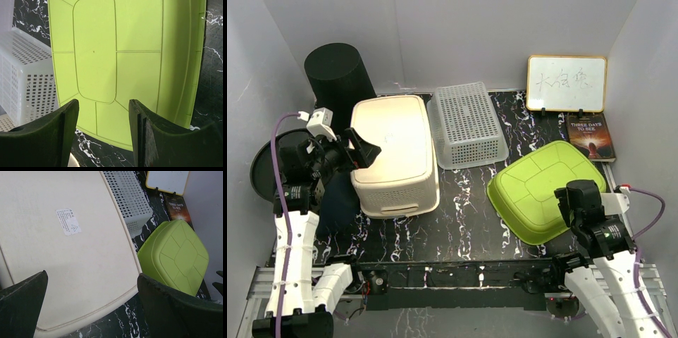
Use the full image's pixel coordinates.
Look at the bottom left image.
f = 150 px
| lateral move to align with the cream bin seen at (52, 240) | left by 0.06 m |
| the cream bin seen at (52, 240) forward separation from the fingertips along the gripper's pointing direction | 0.08 m |
